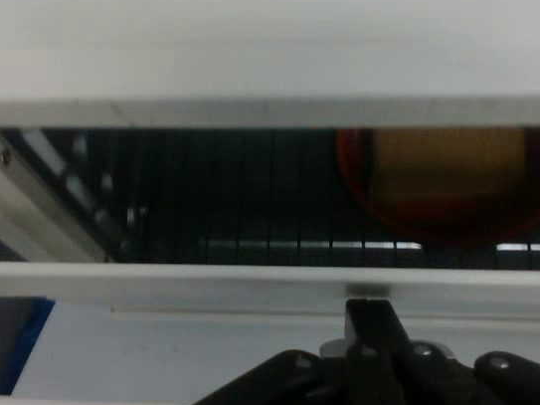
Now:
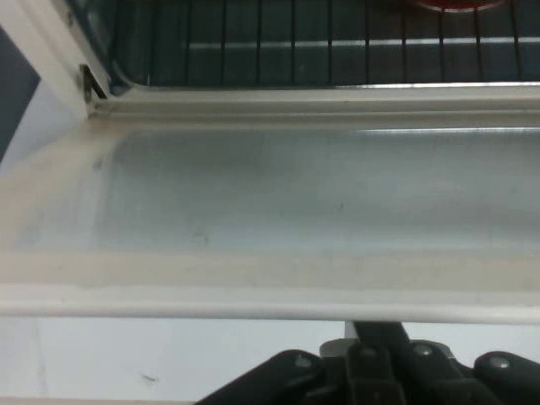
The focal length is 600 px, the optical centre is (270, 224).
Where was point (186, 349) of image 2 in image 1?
out of view
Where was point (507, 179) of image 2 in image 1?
hidden
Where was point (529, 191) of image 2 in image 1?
hidden
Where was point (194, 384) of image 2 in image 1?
out of view
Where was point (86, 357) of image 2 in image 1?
out of view
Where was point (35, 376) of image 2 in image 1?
out of view
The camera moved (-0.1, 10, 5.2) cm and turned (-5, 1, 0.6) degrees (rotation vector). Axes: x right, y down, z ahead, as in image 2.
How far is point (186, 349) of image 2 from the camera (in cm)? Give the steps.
Same point in image 1: out of view, so can't triangulate
Depth by eye ≈ 38.4 cm
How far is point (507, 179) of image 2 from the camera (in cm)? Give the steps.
Same point in image 1: hidden, so can't triangulate
Depth by eye ≈ 40.5 cm
